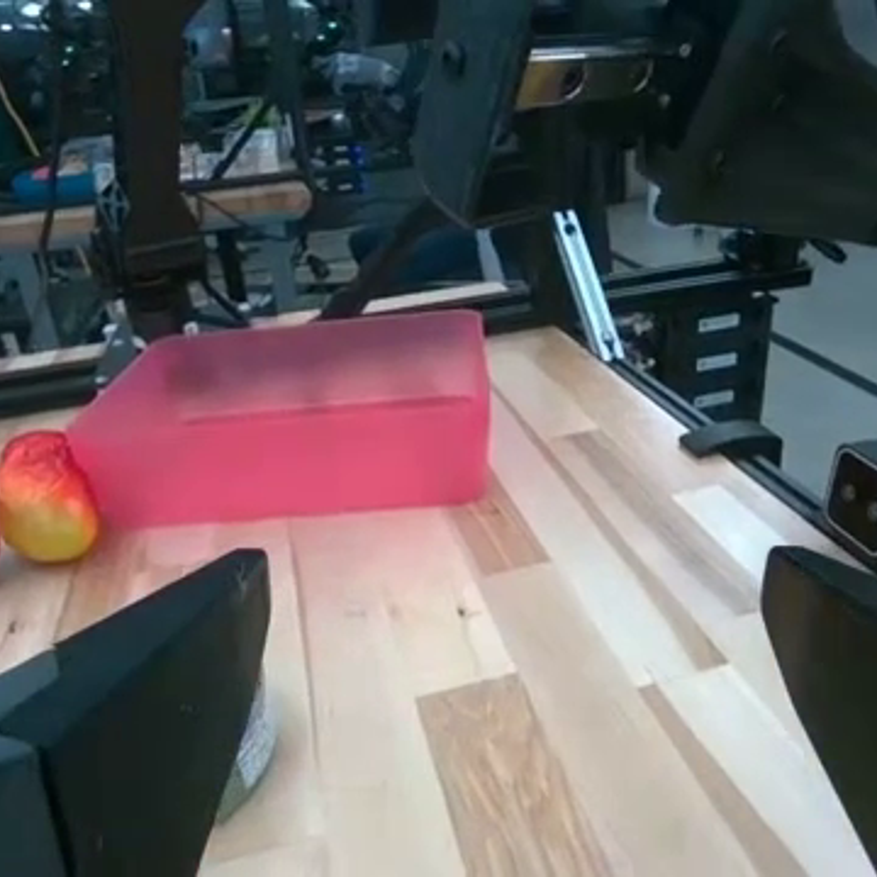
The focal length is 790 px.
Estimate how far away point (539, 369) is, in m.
0.669
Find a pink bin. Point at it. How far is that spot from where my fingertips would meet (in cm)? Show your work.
Where the fingertips would meet: pixel (531, 584), depth ≈ 11.0 cm
Pink bin: pixel (320, 417), depth ≈ 44.3 cm
Ahead = object depth − fingertip depth = 44.3 − 11.0 = 33.3 cm
Right of the fingertips ≈ -8.7 cm
Down from the fingertips ≈ -3.5 cm
Total distance = √(ahead² + right² + down²) = √(33.3² + (-8.7)² + (-3.5)²) = 34.6 cm
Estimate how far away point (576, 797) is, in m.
0.283
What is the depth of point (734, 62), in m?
0.149
